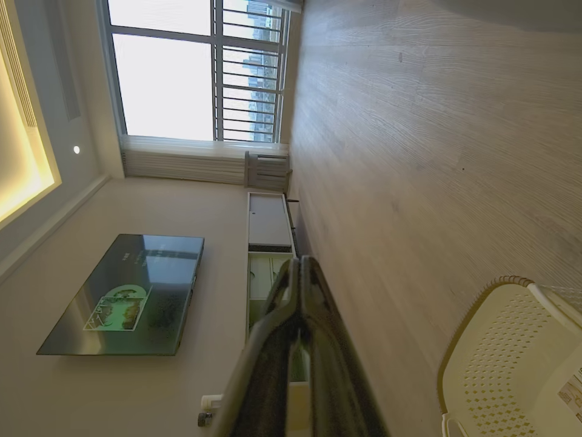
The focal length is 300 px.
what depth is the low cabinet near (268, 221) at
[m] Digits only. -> 2.45
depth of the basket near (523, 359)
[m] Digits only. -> 0.47
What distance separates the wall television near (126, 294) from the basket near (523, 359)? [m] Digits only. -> 2.21
